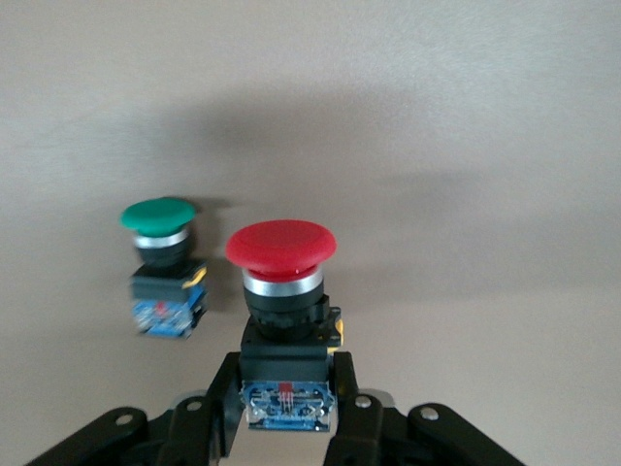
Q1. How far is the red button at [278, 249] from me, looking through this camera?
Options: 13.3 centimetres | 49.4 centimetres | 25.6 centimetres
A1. 13.3 centimetres

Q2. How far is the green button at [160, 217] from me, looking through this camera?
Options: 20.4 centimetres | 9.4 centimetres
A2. 20.4 centimetres

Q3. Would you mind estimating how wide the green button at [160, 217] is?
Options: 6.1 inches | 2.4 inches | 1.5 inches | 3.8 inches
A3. 1.5 inches

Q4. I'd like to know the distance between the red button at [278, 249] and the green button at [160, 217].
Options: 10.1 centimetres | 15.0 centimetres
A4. 10.1 centimetres

